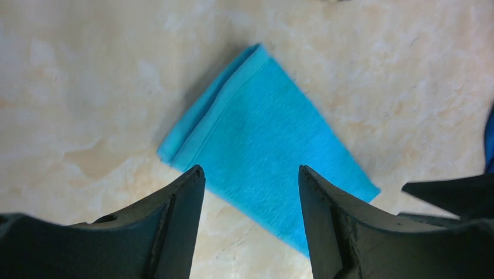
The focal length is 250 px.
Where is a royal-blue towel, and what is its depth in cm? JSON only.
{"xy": [253, 131], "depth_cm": 22.3}
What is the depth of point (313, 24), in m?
0.252
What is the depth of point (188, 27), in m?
0.202
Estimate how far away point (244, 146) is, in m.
0.225
